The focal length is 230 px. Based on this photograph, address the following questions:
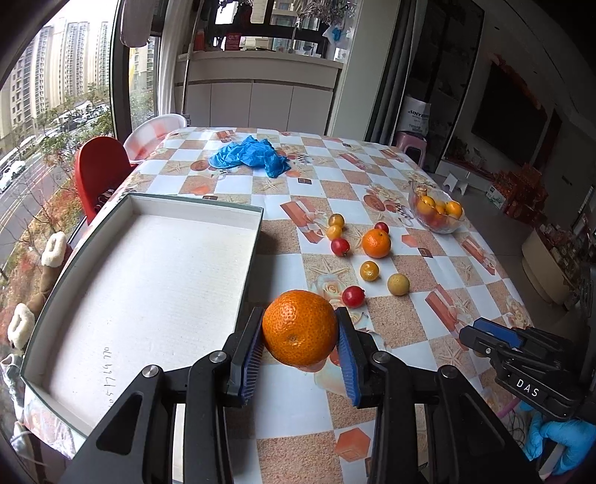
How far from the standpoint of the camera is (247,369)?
0.251ft

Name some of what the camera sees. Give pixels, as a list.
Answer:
- white tray [108,369]

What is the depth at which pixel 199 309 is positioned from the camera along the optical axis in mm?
203

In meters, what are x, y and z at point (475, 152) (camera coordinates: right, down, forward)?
(2.232, -1.307, 2.079)

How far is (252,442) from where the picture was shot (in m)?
0.132

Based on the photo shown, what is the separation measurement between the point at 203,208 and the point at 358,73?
60.36 inches

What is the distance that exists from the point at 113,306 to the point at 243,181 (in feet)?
0.967

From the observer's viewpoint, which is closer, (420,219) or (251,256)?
(251,256)

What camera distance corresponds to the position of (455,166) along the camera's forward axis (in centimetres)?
207.5

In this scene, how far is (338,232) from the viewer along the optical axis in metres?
0.301

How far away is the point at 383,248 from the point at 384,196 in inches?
7.87

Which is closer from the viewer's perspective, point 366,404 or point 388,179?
point 366,404

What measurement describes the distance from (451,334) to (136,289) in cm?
37.1

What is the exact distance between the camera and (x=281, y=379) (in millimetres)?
176

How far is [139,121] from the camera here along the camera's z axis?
104.9 centimetres

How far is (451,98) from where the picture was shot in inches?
59.27

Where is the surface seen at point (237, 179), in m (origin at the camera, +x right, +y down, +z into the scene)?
(-0.113, -0.134, 0.386)

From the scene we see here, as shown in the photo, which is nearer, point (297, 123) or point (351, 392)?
point (351, 392)
